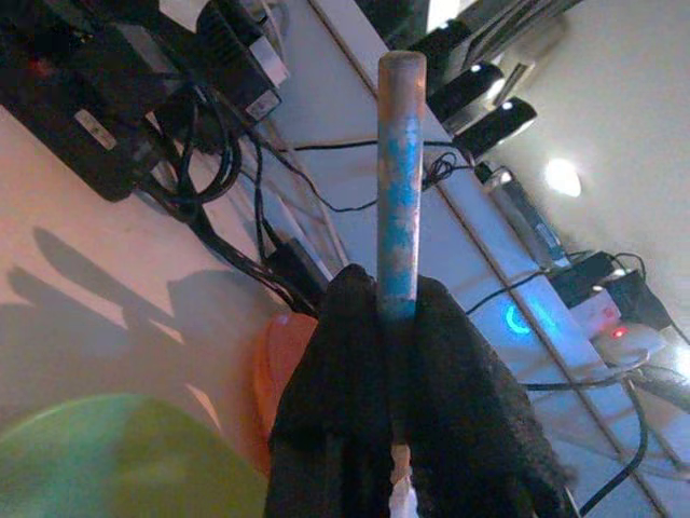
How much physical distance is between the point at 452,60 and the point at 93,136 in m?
0.47

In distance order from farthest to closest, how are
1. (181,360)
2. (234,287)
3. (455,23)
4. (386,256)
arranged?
(455,23)
(234,287)
(181,360)
(386,256)

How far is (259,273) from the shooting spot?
15.12 inches

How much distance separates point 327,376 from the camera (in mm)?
66

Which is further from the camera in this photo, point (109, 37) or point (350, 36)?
point (350, 36)

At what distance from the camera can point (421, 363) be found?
0.07 metres

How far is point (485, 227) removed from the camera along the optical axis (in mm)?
479

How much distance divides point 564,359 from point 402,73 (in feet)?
1.56

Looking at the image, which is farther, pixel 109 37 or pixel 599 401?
pixel 599 401

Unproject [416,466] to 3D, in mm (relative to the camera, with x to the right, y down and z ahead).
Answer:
(10, 31, 65)

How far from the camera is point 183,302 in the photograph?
0.27 meters

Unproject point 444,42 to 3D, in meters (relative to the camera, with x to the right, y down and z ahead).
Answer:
(0.121, -0.272, 0.542)

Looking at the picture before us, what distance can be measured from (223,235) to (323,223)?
14.3 centimetres

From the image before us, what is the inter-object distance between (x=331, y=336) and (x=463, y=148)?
0.45 metres

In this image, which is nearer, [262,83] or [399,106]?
[399,106]

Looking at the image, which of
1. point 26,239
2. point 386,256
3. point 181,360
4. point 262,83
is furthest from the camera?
point 262,83

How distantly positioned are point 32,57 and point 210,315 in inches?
6.80

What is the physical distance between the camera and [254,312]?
34.8 cm

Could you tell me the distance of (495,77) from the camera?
54.5 centimetres

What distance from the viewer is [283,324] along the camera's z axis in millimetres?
324

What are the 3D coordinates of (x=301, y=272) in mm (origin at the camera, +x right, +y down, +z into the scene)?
(-50, 14, 463)

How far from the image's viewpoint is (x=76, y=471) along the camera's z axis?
12.8 centimetres

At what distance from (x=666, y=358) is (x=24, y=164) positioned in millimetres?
592
